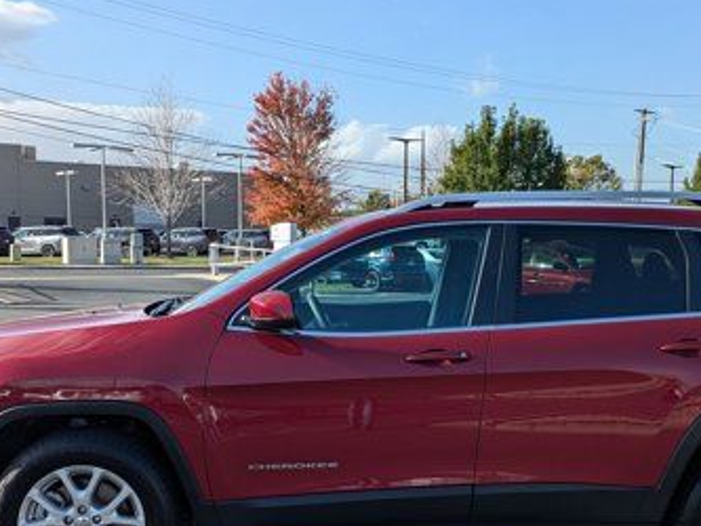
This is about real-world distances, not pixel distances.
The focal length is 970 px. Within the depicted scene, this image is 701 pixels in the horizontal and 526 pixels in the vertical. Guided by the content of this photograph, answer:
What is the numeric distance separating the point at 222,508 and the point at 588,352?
1.76m

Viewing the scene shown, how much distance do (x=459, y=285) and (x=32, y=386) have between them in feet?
6.32

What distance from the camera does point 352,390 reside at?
13.7 feet

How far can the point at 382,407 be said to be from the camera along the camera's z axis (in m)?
4.16

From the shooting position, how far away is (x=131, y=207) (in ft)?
258

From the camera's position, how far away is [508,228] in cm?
445

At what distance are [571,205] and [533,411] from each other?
3.41 ft

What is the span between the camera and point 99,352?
14.1 feet

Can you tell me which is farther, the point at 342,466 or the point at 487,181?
the point at 487,181

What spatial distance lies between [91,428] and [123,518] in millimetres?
431

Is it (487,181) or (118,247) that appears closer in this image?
(487,181)

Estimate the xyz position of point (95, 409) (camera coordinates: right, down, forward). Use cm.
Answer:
(-110, 64, 428)

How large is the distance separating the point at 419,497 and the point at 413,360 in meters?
0.61

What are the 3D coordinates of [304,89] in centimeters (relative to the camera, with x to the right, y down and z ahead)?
(-243, -932, 5318)

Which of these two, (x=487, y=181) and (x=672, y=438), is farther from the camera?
(x=487, y=181)

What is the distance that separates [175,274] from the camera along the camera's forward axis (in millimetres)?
38567

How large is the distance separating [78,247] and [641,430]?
44380 millimetres

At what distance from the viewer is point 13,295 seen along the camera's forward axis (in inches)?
1043

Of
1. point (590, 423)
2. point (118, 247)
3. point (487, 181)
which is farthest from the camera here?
point (118, 247)

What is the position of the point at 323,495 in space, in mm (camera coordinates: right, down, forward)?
(-120, 1022, 4211)

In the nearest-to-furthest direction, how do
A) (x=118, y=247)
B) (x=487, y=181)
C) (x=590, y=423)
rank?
(x=590, y=423) < (x=487, y=181) < (x=118, y=247)

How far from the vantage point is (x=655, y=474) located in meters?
4.17

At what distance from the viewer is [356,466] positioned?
419 cm
